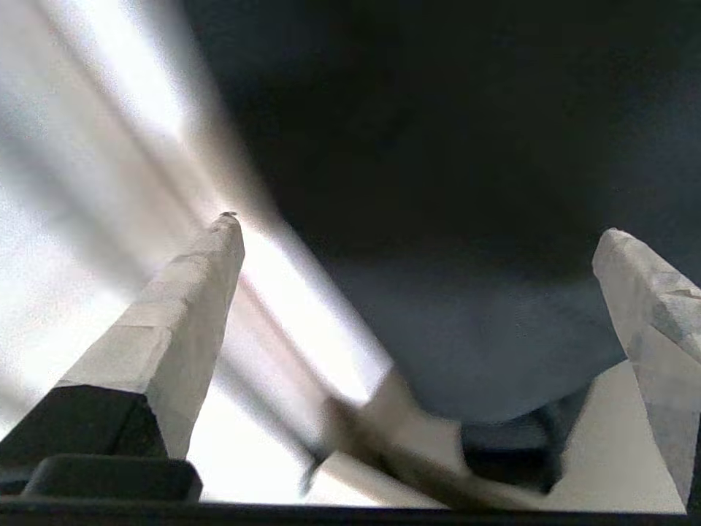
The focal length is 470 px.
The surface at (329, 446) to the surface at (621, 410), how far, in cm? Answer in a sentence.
The distance of the surface at (329, 446) from the surface at (621, 410) is about 15.8cm.
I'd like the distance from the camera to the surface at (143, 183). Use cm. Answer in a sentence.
Measured from the camera, the surface at (143, 183) is 14.3cm away.
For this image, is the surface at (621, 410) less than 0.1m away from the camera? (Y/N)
N
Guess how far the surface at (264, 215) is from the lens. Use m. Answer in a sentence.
Seen from the camera, the surface at (264, 215) lies at a depth of 0.176m.
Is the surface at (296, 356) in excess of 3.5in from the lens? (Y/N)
Y
